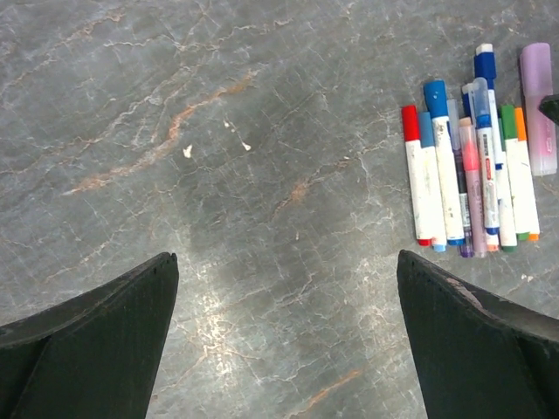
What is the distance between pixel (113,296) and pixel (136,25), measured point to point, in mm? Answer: 272 millimetres
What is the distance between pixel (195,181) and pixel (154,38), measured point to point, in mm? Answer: 117 millimetres
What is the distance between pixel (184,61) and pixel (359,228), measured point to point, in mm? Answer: 200 millimetres
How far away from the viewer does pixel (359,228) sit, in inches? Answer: 12.9 inches
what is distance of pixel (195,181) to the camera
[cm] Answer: 30.9 centimetres
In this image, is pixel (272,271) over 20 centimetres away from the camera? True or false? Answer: True
